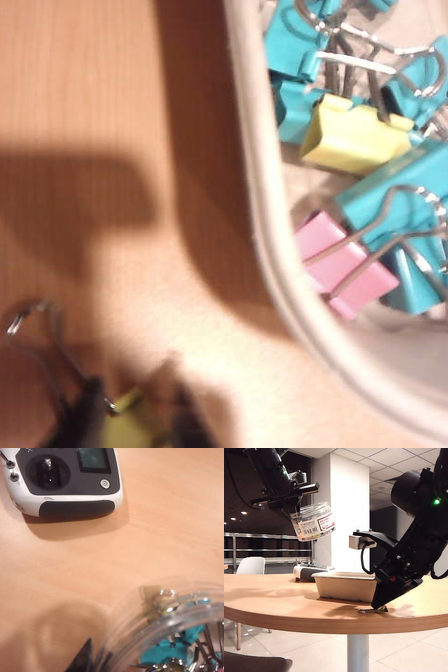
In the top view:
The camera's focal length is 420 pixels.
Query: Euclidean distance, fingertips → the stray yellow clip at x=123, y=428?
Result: 1.3 centimeters
